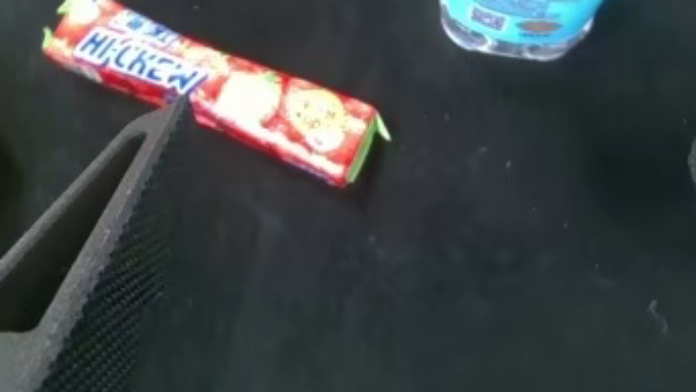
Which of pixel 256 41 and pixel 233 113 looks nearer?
pixel 233 113

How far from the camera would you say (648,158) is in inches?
9.34

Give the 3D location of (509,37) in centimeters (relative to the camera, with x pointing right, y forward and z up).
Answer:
(5.7, 22.9, 5.6)

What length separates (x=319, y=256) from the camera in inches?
9.71

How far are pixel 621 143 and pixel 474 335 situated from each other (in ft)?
0.292

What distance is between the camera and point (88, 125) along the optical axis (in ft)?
0.863

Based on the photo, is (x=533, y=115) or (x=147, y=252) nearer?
(x=147, y=252)

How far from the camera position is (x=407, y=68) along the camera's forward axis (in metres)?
0.252

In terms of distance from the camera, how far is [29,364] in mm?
77

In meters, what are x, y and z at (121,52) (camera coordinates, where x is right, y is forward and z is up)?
(-0.082, 0.246, 0.053)

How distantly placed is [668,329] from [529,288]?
0.050 m

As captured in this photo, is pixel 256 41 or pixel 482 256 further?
pixel 256 41

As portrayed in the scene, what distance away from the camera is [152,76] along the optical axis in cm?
24.4

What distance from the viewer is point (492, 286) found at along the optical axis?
0.238 m

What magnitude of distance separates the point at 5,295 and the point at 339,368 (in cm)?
16.7

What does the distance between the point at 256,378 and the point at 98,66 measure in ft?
0.419

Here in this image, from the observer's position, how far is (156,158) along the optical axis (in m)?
0.107

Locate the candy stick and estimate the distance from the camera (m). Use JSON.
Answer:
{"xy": [213, 82], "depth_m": 0.240}
